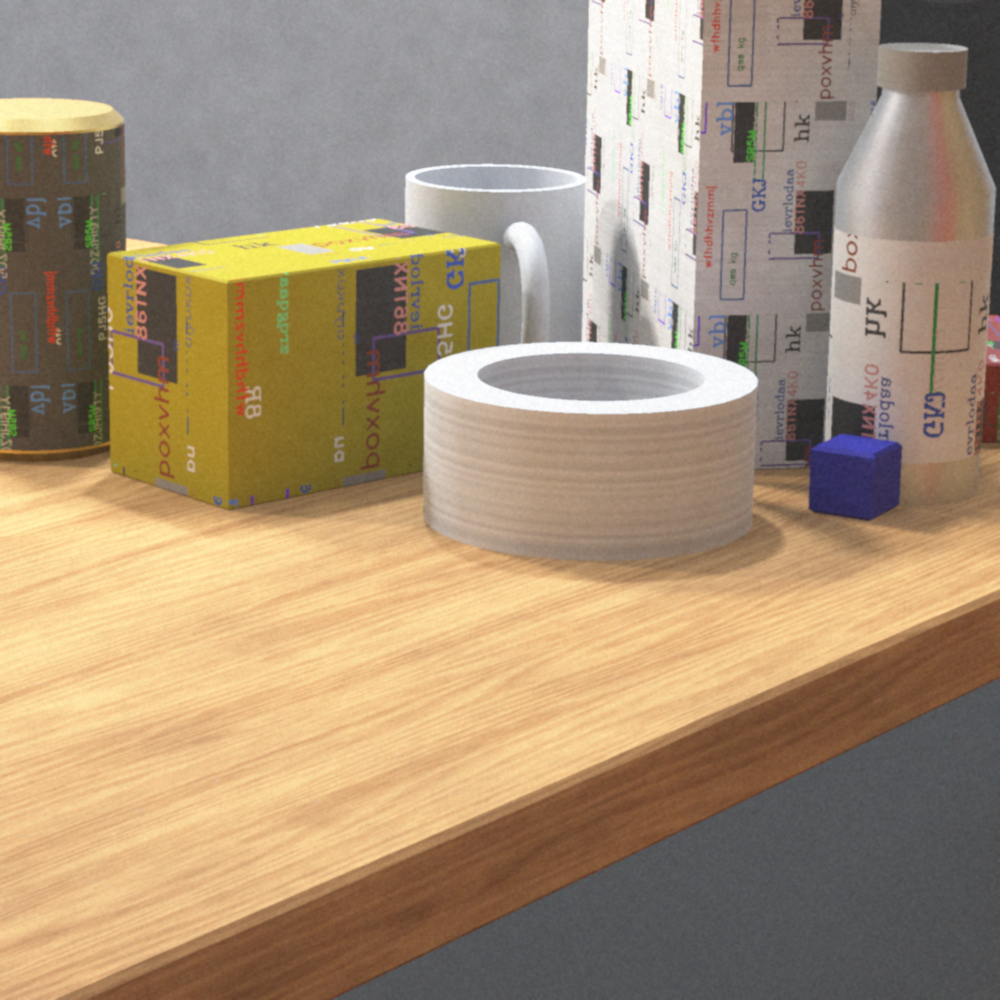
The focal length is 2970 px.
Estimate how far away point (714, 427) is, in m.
0.950
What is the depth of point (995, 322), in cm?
117.9
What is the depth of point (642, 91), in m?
1.101
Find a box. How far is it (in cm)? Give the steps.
Location: (288, 355)
Opposite edges: (109, 389), (499, 339)
Apparent span = √((499 − 109)² + (389 − 339)²) = 393 px
True span ≈ 14.0 cm
Depth = focal length × true span / apparent span = 2970 × 14.0 / 393 = 105.8 cm
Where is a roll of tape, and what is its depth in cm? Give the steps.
Location: (589, 450)
Opposite edges: (424, 450), (754, 453)
Apparent span = √((754 − 424)² + (453 − 450)²) = 330 px
True span ≈ 10.8 cm
Depth = focal length × true span / apparent span = 2970 × 10.8 / 330 = 97.2 cm
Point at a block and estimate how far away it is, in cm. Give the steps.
Location: (855, 477)
Opposite edges: (810, 475), (900, 479)
Apparent span = √((900 − 810)² + (479 − 475)²) = 90 px
True span ≈ 3.2 cm
Depth = focal length × true span / apparent span = 2970 × 3.2 / 90 = 105.6 cm
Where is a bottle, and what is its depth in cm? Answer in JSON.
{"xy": [914, 277], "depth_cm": 99.8}
